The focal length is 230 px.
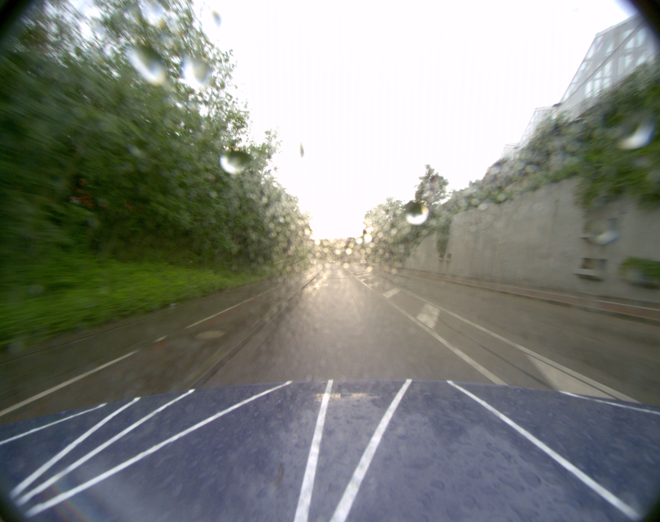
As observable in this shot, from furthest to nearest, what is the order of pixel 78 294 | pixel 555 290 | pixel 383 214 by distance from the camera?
1. pixel 383 214
2. pixel 555 290
3. pixel 78 294

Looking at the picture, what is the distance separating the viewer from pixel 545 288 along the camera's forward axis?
10490 mm

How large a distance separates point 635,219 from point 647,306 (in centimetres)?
277

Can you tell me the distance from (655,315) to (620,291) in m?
0.93

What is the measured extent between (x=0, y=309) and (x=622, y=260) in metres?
15.5

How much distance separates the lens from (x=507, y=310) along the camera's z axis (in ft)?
29.7

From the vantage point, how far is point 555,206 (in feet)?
34.6

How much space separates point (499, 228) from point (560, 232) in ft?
14.3

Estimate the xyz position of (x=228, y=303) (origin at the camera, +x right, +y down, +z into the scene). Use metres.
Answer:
(-3.69, 1.42, 8.31)

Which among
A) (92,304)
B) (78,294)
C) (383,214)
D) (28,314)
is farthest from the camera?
(383,214)

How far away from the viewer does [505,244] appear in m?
13.6

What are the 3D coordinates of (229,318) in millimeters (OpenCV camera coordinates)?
(-2757, 1477, 6286)

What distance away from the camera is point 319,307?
8.22 m

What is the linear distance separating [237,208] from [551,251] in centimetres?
2023

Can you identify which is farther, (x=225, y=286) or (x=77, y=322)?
(x=225, y=286)

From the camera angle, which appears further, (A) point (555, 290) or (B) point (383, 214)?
(B) point (383, 214)

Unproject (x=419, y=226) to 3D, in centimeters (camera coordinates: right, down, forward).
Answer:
(999, -418, 2619)

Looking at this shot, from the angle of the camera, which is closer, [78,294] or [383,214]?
[78,294]

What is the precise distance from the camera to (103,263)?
328 inches

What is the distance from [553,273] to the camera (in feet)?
33.4

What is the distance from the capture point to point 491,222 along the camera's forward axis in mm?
15281

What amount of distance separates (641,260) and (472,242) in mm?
10262

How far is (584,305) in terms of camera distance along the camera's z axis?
870 cm
